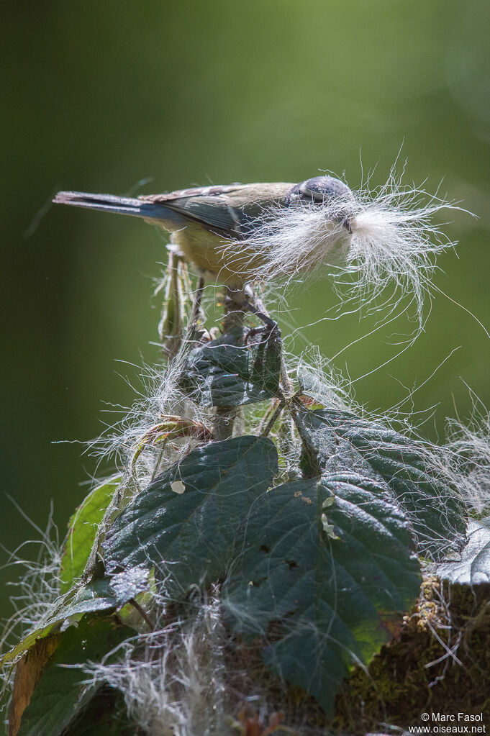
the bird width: 4 cm
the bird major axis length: 11 cm
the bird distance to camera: 35 cm
